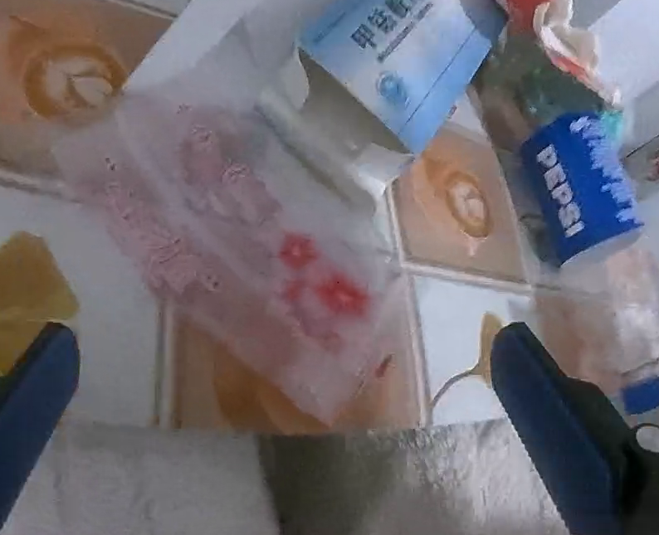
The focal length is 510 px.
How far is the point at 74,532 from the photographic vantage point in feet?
0.362

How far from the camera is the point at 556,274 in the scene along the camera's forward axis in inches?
11.61

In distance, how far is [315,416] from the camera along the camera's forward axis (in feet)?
0.511

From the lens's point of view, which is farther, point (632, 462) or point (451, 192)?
point (451, 192)

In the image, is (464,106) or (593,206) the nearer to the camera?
(593,206)

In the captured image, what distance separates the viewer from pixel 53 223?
0.137 meters

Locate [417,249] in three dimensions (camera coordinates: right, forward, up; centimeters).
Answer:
(4.0, 23.3, 0.8)

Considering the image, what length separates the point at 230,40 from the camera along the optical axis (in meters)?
0.184

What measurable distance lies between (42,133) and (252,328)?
94 millimetres

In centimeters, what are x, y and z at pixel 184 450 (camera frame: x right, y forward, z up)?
(-4.1, 13.9, -5.5)

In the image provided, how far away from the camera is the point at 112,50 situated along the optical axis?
0.177 meters

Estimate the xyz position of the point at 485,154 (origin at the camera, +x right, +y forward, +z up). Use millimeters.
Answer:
(100, 306, 68)

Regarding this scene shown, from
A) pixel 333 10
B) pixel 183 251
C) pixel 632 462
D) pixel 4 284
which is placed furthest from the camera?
pixel 333 10

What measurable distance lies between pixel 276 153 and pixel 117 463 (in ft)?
0.431

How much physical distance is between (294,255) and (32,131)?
0.098m

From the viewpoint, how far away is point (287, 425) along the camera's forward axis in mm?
160

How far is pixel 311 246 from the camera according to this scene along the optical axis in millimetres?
183

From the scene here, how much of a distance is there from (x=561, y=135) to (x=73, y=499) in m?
0.286

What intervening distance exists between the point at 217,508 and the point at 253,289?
7.1 centimetres

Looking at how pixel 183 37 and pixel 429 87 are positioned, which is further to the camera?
pixel 429 87

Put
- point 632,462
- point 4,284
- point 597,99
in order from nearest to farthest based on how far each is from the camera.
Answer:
point 632,462 < point 4,284 < point 597,99

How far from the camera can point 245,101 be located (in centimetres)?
19.7

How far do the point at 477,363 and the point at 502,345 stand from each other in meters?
0.124
